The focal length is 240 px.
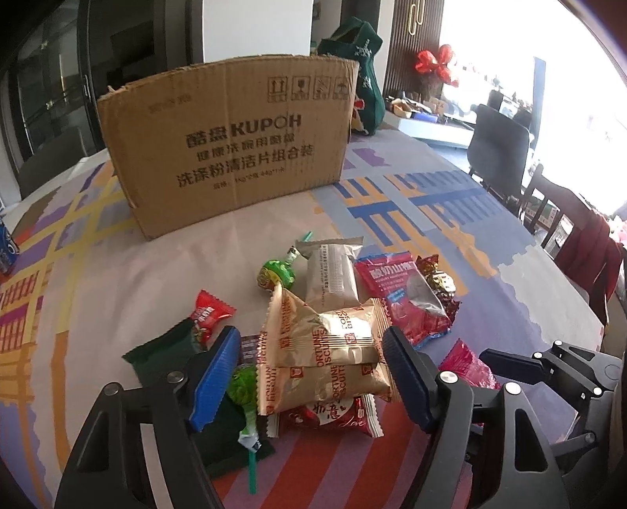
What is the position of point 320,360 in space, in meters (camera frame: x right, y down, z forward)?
(0.003, 0.047, 0.100)

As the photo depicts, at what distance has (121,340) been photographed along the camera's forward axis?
13.2 cm

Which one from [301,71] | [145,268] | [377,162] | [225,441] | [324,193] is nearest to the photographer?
[225,441]

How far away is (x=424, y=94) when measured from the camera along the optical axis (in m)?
2.031

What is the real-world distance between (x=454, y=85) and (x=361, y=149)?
2.513 metres

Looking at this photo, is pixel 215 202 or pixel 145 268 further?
pixel 215 202

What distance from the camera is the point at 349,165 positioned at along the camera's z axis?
322 mm

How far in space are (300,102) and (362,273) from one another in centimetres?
15.6

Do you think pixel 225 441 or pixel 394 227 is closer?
pixel 225 441

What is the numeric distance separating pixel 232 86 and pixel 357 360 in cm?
20.1

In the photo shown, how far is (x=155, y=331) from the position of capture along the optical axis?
0.468 ft

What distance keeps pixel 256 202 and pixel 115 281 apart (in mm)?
164

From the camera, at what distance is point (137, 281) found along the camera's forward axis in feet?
0.559

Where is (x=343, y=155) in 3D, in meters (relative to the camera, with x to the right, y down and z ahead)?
(0.033, -0.110, 0.253)

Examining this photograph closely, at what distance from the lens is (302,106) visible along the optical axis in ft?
0.612

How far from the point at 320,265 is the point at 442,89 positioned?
300.4 centimetres

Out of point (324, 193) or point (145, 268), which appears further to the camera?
point (324, 193)

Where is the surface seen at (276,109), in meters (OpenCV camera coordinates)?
(-0.031, -0.124, 0.178)

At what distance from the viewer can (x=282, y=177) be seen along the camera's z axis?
0.237 metres

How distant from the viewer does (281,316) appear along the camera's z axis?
0.387 ft

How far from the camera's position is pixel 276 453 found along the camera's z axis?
99 millimetres

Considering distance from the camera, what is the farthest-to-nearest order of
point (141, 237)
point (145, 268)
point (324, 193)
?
point (324, 193), point (141, 237), point (145, 268)

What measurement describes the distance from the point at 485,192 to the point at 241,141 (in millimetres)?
377
